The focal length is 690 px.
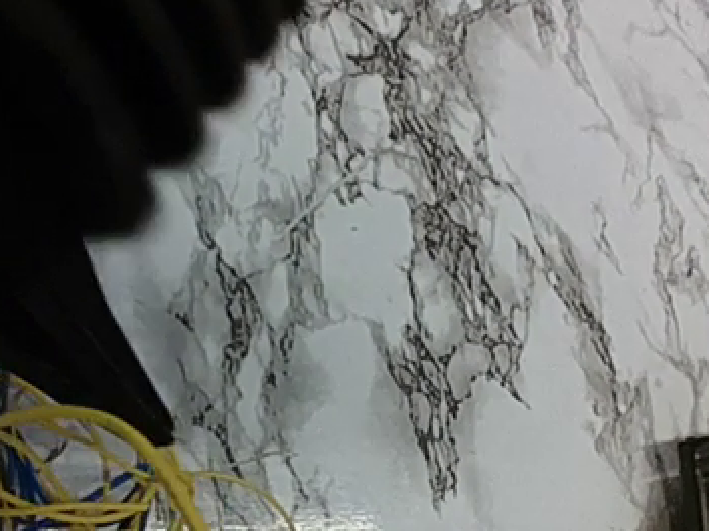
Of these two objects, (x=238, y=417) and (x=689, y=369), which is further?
(x=689, y=369)

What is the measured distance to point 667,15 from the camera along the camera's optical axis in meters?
0.421

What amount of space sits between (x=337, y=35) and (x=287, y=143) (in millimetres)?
67

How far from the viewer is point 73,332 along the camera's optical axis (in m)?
0.118

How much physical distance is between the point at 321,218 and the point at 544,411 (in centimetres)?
12.0

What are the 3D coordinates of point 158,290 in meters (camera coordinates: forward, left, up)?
(0.234, 0.068, -0.009)

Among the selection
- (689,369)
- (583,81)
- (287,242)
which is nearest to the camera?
(287,242)

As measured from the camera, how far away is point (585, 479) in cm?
27.0

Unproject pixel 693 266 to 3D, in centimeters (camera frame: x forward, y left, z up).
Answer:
(34.0, -18.0, 0.1)

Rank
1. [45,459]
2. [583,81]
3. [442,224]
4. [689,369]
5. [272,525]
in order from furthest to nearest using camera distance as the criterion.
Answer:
[583,81] > [689,369] > [442,224] > [272,525] > [45,459]

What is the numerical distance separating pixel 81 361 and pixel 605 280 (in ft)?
0.826

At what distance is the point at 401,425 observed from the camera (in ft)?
0.819

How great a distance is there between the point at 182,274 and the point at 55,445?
75mm

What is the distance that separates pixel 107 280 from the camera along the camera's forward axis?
229 mm

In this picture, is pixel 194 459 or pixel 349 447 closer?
pixel 194 459

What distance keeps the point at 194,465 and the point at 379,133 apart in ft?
0.513

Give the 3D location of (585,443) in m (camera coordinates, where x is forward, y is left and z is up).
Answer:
(0.276, -0.098, -0.073)

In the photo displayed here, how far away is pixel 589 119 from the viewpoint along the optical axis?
34.7 centimetres

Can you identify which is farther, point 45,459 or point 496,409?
point 496,409

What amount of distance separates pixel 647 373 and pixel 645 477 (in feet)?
0.158

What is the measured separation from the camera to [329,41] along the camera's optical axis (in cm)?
30.2

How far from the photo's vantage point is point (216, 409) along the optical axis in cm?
22.7

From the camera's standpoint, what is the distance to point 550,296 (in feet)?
0.969
